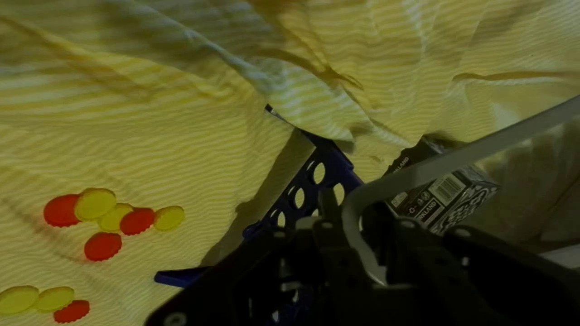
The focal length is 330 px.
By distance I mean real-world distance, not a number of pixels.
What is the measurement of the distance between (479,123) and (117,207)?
49.0 centimetres

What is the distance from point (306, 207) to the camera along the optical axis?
32.2 centimetres

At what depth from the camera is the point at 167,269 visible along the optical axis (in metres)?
0.410

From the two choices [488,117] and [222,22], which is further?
[488,117]

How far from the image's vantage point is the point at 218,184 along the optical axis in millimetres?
343

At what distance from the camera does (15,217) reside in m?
0.257

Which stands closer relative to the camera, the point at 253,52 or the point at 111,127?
the point at 111,127

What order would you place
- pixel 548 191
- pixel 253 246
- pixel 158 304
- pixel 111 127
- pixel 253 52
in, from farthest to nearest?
pixel 548 191
pixel 158 304
pixel 253 52
pixel 111 127
pixel 253 246

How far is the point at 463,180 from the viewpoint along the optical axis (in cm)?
43.9

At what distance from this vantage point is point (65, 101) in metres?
0.178

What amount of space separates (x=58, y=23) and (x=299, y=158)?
0.235m

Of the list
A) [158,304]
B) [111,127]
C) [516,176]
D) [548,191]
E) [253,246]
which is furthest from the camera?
[548,191]

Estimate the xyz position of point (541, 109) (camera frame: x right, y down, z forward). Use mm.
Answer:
(458, -102, 612)

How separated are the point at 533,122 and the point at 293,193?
213mm

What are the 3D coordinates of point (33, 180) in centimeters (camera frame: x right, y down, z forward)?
(-19.1, 1.2, 24.5)

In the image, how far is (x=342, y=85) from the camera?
0.958ft

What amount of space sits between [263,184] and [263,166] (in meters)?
0.028

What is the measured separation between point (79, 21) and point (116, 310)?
0.355 metres

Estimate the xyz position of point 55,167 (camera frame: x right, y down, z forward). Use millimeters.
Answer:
(-172, 2, 241)

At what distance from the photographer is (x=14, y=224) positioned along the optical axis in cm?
26.1

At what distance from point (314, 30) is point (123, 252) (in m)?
0.287

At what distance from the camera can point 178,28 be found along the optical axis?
186 mm

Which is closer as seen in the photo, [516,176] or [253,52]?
[253,52]
